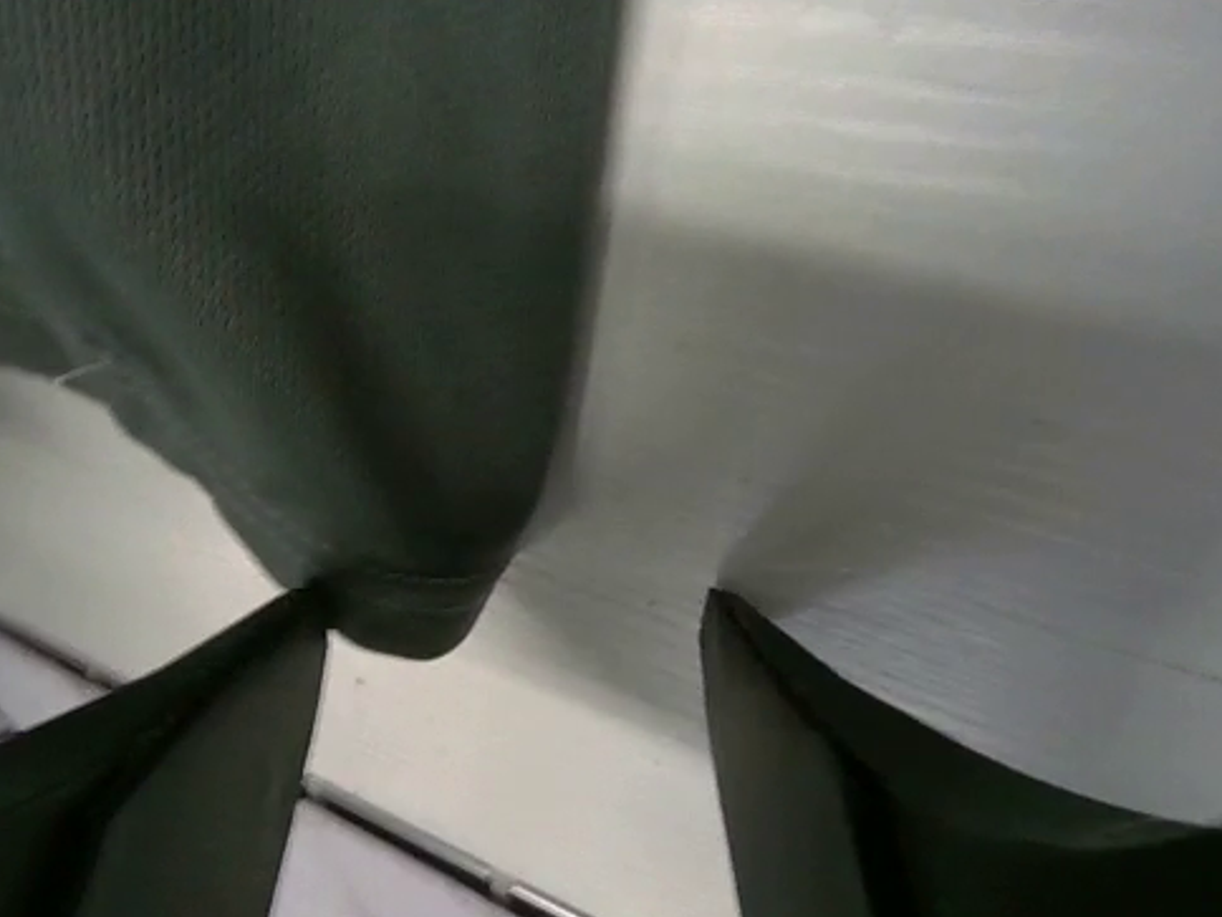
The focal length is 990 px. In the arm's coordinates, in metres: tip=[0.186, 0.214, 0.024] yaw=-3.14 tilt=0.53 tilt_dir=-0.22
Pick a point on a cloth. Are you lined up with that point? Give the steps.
Cloth: pixel (228, 152)
Going straight down, the gripper lands at: (561, 552)
Gap right in the picture ≈ -0.019 m
Gap up in the picture ≈ 0.075 m
Picture right, in the arm's axes = (cos(yaw), sin(yaw)) = (cos(-3.14), sin(-3.14)) = (-1.000, -0.002)
Picture up, in the arm's axes = (-sin(yaw), cos(yaw)) = (0.002, -1.000)
Move = gap right * picture right + gap up * picture up = -0.019 * (-1.000, -0.002) + 0.075 * (0.002, -1.000) = (0.019, -0.075) m
New position = tip + move = (0.186, 0.214) + (0.019, -0.075) = (0.205, 0.139) m
Length of the move = sqrt(0.019^2 + (-0.075)^2) = 0.077 m
Lined up (within 0.02 m)? 0.077 >= 0.02, so no
